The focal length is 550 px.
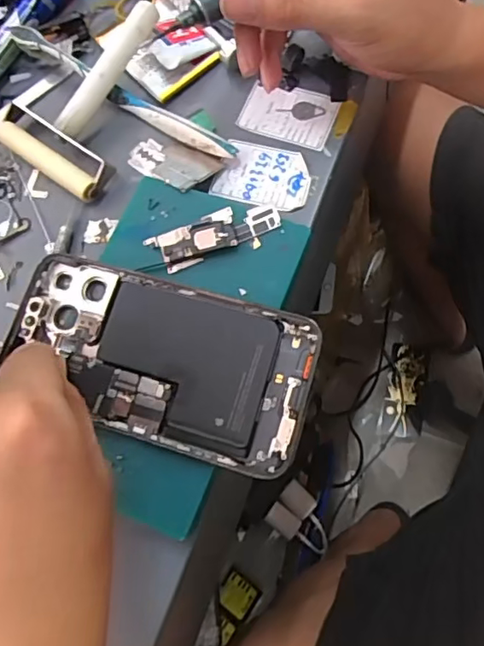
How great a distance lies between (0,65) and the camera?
14.81 inches

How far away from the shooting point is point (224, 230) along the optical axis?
11.66 inches

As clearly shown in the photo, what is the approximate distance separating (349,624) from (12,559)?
0.357 metres

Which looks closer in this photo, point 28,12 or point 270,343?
point 270,343

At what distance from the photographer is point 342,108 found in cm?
32.5

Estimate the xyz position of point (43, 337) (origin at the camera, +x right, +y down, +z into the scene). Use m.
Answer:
(-0.102, 0.004, 0.309)

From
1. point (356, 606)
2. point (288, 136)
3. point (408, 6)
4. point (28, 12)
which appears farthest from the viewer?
point (356, 606)

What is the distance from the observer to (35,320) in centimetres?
30.7

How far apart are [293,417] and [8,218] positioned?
219 millimetres

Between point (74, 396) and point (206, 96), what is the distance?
0.662ft

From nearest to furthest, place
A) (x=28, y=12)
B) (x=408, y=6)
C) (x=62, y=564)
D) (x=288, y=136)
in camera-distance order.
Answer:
(x=62, y=564)
(x=408, y=6)
(x=288, y=136)
(x=28, y=12)

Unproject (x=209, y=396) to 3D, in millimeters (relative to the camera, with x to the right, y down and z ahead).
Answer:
(-14, 32, 278)

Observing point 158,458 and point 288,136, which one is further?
point 288,136

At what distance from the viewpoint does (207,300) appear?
0.940ft

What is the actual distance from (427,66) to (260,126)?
108 mm

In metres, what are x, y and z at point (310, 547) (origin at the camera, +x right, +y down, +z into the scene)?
(0.094, 0.275, 0.742)

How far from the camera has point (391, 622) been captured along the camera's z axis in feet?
1.518

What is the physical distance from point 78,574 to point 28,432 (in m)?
0.051

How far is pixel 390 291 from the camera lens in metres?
0.998

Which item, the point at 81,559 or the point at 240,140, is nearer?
the point at 81,559

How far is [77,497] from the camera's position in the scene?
20.8 centimetres

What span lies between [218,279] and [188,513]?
0.374ft

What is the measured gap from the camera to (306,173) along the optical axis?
318 mm
